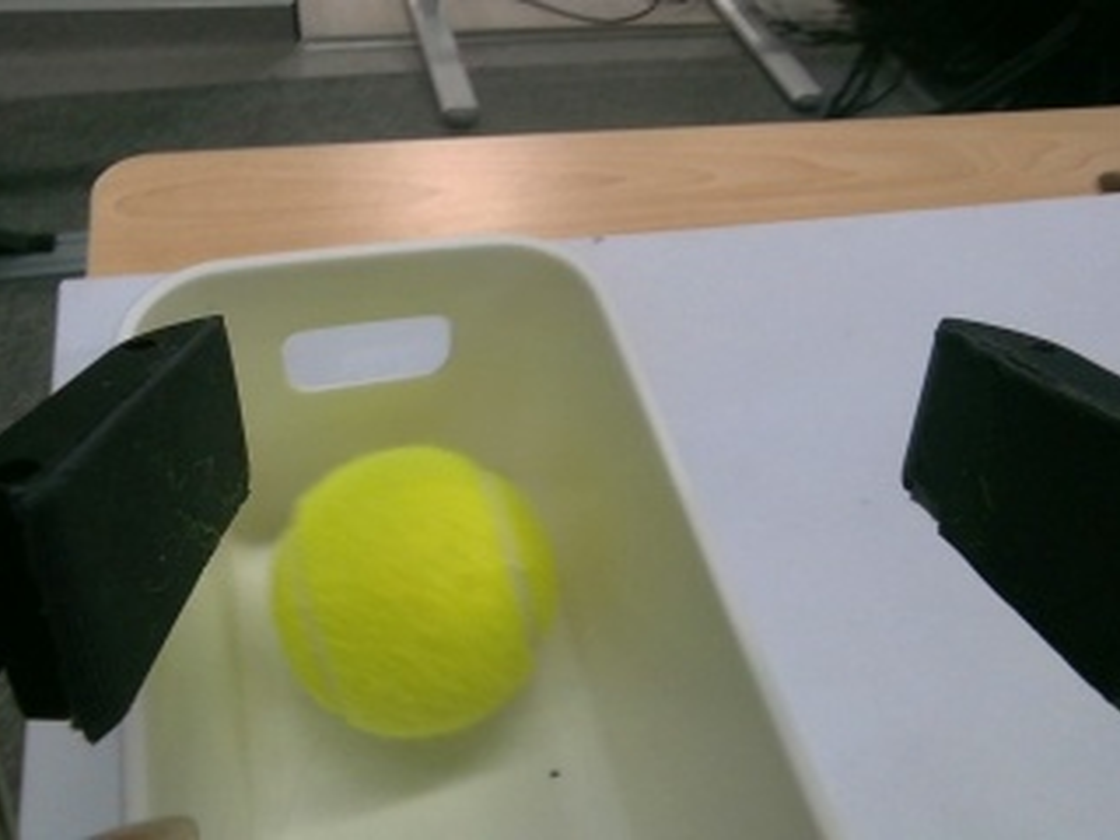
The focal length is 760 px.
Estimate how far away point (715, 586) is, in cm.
12.9
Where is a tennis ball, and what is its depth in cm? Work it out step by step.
Position in the image: (411, 572)
Opposite edges: (414, 449), (414, 736)
Apparent size = 736 − 449 = 287 px
Actual size ≈ 6.3 cm
Depth = focal length × actual size / apparent size = 760 × 6.3 / 287 = 16.7 cm
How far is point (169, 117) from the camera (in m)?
1.418
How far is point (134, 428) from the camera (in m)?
0.073
